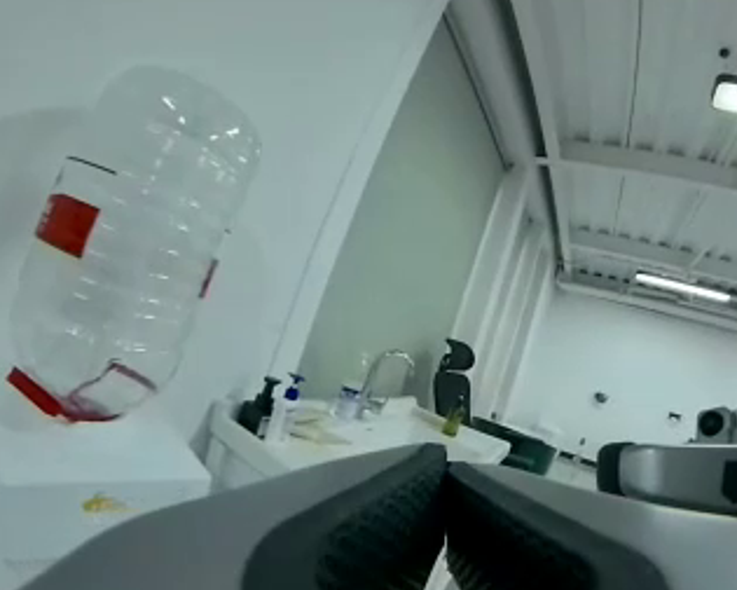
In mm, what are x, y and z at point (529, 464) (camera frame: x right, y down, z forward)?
(1098, 1217, 2179)

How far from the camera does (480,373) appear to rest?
312.8 centimetres

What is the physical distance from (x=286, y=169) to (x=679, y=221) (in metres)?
3.684

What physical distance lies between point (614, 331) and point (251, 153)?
527.3 cm

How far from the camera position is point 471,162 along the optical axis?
2.009 meters

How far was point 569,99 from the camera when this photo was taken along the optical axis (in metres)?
1.954

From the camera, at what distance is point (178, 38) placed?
54.8 cm

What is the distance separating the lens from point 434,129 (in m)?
1.567

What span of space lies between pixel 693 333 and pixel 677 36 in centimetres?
440.7

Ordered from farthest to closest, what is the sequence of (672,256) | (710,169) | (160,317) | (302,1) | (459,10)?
(672,256), (710,169), (459,10), (302,1), (160,317)

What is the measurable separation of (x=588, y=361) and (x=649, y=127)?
11.611 feet

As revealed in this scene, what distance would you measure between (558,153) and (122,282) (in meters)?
2.766

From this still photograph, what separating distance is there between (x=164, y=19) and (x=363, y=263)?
0.992 meters

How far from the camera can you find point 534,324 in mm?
4001

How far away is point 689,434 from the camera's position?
345.4 cm

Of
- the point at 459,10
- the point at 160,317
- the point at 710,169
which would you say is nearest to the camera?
the point at 160,317

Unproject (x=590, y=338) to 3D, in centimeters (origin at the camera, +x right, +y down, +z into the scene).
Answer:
(313.8, 63.4, 438.7)

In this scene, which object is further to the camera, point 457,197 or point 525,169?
point 525,169

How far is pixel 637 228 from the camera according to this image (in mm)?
3108

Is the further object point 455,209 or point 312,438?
point 455,209

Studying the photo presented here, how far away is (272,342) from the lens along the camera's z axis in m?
0.918

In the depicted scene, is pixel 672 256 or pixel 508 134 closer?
pixel 508 134

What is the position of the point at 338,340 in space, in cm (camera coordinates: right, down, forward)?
(-11.6, 17.1, 134.0)
